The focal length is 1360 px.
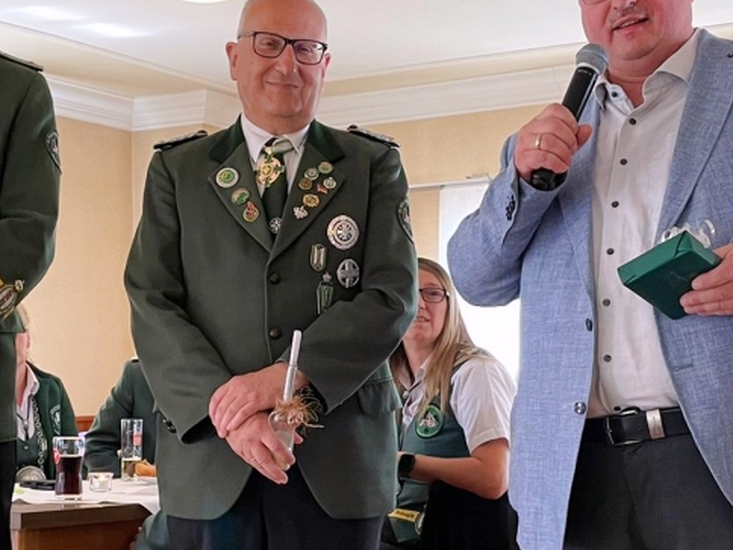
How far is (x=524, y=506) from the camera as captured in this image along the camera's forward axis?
5.52ft

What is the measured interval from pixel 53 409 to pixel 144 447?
298mm

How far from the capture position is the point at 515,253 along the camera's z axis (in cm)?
177

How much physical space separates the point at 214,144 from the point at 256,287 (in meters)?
0.27

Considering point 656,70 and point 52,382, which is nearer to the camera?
point 656,70

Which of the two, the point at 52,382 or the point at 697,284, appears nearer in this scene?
the point at 697,284

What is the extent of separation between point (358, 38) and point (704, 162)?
5070 millimetres

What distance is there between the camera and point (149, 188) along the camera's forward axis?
86.9 inches

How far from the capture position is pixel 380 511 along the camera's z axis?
2.05 meters

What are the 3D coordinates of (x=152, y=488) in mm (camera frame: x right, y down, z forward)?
(-498, 496, 3129)

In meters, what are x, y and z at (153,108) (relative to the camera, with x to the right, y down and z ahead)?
(-1.25, -0.97, 8.01)

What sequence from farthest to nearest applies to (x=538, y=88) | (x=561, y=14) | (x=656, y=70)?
(x=538, y=88), (x=561, y=14), (x=656, y=70)

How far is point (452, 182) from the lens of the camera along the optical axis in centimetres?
762

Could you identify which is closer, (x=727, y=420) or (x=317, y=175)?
(x=727, y=420)

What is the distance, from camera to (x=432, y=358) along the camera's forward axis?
3.38 meters

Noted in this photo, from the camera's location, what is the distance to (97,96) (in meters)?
7.78

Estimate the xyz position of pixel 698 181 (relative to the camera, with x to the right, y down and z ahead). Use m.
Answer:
(0.39, -0.11, 1.62)

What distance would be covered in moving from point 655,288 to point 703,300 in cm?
6

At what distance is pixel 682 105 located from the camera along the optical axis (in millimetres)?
1702

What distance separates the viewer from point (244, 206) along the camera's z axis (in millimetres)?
2119

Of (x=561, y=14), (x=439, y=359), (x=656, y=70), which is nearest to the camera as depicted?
(x=656, y=70)

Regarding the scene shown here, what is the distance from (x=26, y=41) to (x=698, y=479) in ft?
18.5

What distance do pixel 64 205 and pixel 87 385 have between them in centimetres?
103
